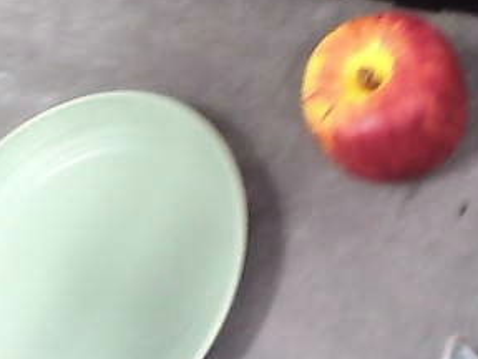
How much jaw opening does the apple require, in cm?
6.9 centimeters.
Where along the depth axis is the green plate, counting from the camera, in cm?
41.5 centimeters.
